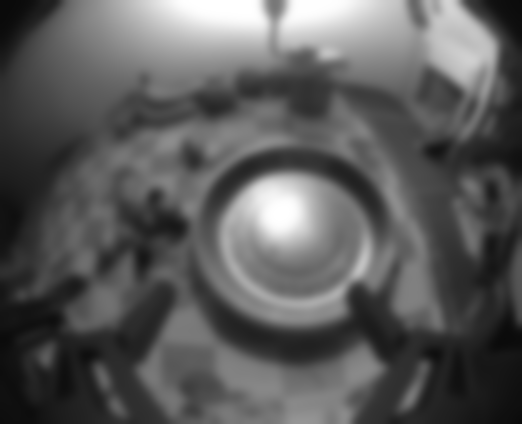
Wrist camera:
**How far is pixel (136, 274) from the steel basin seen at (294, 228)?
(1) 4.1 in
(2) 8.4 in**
(2)

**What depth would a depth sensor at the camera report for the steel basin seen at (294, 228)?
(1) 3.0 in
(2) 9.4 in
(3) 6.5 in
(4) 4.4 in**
(2)

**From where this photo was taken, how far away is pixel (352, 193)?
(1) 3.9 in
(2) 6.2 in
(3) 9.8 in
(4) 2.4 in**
(3)

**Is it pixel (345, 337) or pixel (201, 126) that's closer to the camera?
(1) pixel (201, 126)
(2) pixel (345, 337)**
(2)

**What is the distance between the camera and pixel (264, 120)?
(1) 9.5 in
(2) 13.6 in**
(2)

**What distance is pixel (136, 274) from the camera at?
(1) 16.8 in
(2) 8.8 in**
(2)

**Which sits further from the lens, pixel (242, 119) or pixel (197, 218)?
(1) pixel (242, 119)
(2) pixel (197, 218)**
(1)

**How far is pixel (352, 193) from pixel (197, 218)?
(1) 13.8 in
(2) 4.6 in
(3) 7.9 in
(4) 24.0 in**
(3)

